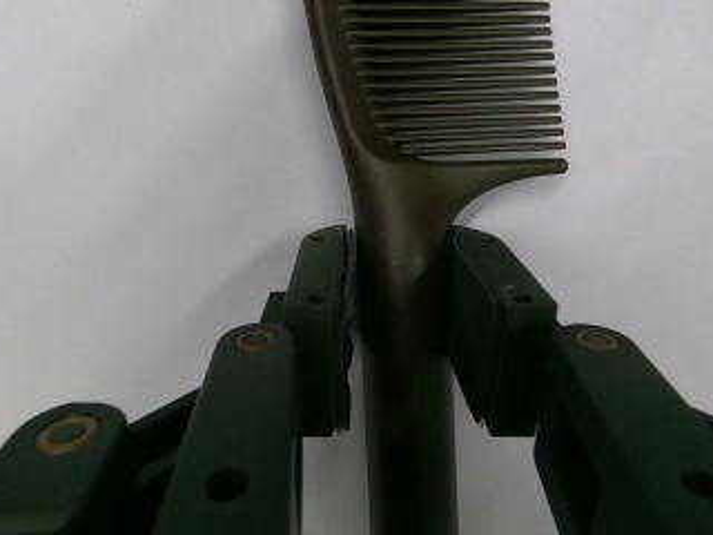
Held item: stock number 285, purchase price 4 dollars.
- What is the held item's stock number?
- The held item's stock number is 285.
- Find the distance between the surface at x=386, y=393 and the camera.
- 0.093 m
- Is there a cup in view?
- No, there is no cup in view.
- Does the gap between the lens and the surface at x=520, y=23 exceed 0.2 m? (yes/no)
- No
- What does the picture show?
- A dark comb is positioned between the two black jaws of a gripper, over a plain pale surface.
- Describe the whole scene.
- Two black gripper jaws reach in from the bottom of the view, on either side of the handle of a dark brown comb. The comb's teeth point to the right near the top. The background is a plain, whitish surface.
